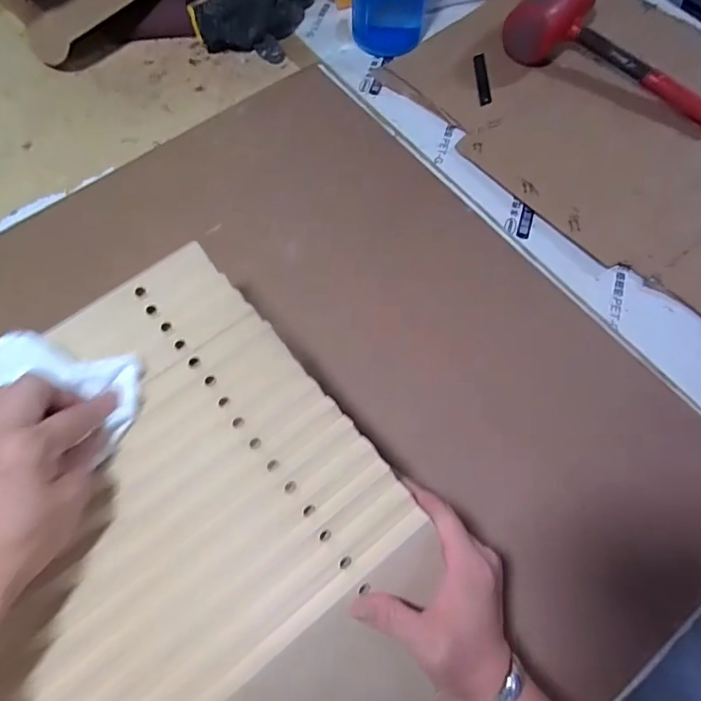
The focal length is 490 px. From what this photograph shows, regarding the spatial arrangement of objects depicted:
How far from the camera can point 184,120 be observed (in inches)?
25.91

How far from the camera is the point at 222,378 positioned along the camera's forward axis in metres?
0.371

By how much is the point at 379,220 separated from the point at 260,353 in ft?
0.961

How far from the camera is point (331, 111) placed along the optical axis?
25.82 inches

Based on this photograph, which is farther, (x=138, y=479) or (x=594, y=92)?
(x=594, y=92)

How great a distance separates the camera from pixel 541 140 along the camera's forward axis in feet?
2.178

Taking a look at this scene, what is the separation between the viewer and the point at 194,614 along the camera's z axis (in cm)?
30.9

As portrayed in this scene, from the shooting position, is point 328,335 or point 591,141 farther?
point 591,141

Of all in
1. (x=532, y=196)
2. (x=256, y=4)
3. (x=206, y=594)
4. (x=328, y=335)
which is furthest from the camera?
(x=256, y=4)

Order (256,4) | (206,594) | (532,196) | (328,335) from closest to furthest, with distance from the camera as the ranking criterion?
(206,594) < (328,335) < (532,196) < (256,4)

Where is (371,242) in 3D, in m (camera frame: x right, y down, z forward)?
(0.026, -0.130, 0.585)

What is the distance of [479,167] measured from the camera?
64.1 cm

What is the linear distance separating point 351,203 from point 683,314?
40.3 centimetres

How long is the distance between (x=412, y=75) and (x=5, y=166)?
0.561 metres

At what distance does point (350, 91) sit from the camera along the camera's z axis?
67.9cm

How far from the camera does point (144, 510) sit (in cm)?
33.2

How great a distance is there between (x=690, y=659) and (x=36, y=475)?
5.469ft

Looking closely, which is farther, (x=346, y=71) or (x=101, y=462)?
(x=346, y=71)

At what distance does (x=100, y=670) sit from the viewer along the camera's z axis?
0.296 meters

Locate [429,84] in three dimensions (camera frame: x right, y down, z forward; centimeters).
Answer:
(11.2, -37.8, 69.0)

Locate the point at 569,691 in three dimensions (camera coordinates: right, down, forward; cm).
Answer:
(17.9, 27.9, 39.8)

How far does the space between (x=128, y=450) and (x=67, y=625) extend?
111 mm

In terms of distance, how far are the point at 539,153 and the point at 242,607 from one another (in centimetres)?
63.7
